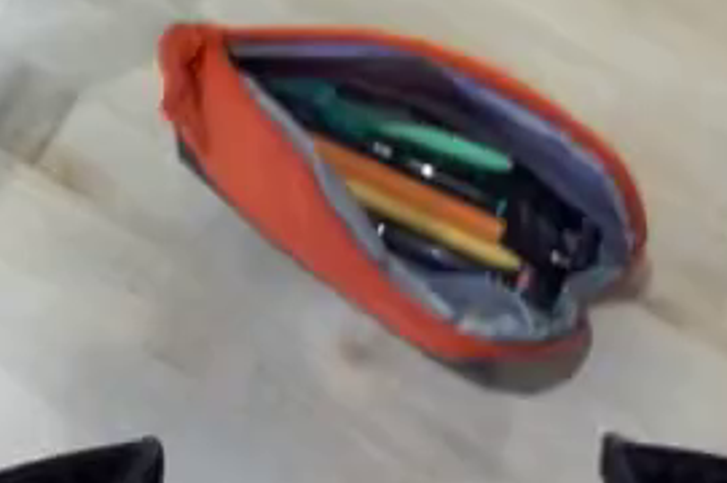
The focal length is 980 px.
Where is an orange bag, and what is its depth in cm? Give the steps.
Location: (460, 317)
Endpoints: (202, 24), (588, 300)
Size in pixels = √((588 − 202)² + (300 − 24)²) = 475 px
Actual size ≈ 19.5 cm
Depth = focal length × actual size / size in pixels = 980 × 19.5 / 475 = 40.2 cm
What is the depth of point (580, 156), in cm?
36.6
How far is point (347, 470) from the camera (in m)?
0.44
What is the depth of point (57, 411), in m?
0.47
